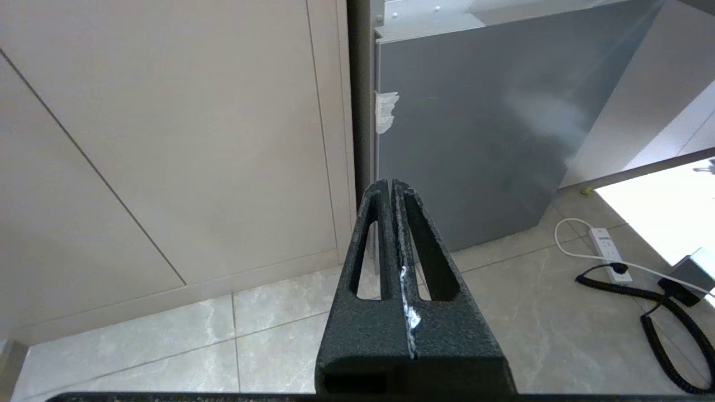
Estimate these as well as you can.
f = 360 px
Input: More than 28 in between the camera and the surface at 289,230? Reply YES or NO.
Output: YES
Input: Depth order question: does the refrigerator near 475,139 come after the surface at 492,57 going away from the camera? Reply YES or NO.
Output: YES
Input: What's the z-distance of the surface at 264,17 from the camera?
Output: The surface at 264,17 sits 58 cm from the camera.
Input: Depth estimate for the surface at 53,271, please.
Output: From the lens, the surface at 53,271 is about 84 cm away.
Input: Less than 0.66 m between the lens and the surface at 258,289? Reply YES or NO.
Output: NO
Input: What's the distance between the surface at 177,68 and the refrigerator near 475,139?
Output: The 3D distance between the surface at 177,68 and the refrigerator near 475,139 comes to 63 cm.
